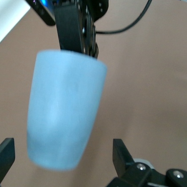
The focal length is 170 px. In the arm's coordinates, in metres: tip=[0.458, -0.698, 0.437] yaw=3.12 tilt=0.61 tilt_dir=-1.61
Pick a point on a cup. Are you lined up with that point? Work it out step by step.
Cup: at (64, 113)
Going straight down, the gripper lands at: (65, 154)
Gap right in the picture ≈ -0.001 m
Gap up in the picture ≈ 0.042 m
Picture right, in the arm's axes = (cos(yaw), sin(yaw)) = (cos(3.12), sin(3.12)) = (-1.000, 0.022)
Picture up, in the arm's axes = (-sin(yaw), cos(yaw)) = (-0.022, -1.000)
Move = gap right × picture right + gap up × picture up = -0.001 × (-1.000, 0.022) + 0.042 × (-0.022, -1.000) = (0.000, -0.042) m
Goal = tip + move = (0.458, -0.698) + (0.000, -0.042) = (0.458, -0.740) m
Length of the move = √(0.000² + (-0.042)²) = 0.042 m
Lined up (within 0.02 m)? 0.042 ≥ 0.02, so no
